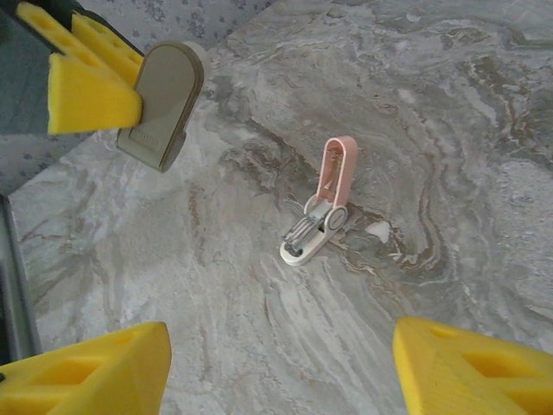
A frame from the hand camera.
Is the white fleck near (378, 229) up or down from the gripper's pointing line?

Down.

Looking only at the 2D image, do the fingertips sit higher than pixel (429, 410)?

Yes.

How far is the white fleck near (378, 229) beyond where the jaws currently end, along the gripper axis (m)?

About 0.175 m.

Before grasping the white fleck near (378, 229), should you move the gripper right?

yes

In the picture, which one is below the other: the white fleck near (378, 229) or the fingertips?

The fingertips.

